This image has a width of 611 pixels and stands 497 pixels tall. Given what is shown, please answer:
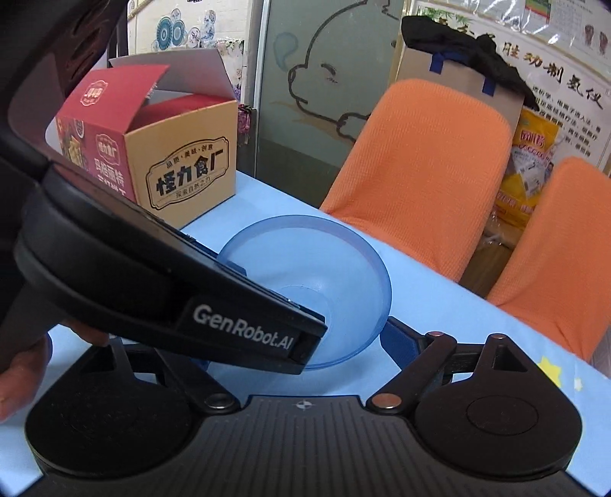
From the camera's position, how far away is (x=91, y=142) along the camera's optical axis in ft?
0.661

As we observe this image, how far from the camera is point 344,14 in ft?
3.058

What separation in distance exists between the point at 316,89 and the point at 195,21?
1126mm

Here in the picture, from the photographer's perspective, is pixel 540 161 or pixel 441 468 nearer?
pixel 441 468

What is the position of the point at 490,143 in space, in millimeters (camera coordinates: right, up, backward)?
(388, 224, -480)

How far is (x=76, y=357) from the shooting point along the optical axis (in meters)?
0.141

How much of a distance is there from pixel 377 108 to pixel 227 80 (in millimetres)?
509

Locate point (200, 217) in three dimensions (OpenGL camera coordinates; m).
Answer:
(-0.109, 0.033, -0.278)

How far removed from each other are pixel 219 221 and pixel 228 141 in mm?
83

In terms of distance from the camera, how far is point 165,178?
218mm

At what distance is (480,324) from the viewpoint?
21.0 centimetres

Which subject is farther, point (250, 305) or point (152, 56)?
point (152, 56)

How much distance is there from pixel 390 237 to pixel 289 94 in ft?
3.483

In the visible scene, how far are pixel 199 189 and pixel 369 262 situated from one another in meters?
0.190

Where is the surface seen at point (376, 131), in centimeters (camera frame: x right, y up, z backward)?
(16.9, 28.4, -63.3)

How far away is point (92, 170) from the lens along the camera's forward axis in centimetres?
22.5

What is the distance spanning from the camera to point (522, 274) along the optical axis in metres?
0.515

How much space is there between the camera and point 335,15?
3.143ft

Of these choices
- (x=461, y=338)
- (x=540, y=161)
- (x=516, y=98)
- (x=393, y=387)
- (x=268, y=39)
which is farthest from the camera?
(x=268, y=39)

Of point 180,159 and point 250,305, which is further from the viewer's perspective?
point 180,159

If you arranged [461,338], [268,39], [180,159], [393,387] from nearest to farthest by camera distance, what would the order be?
[393,387] → [461,338] → [180,159] → [268,39]

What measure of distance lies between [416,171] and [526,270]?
35.0cm

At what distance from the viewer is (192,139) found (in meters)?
0.225
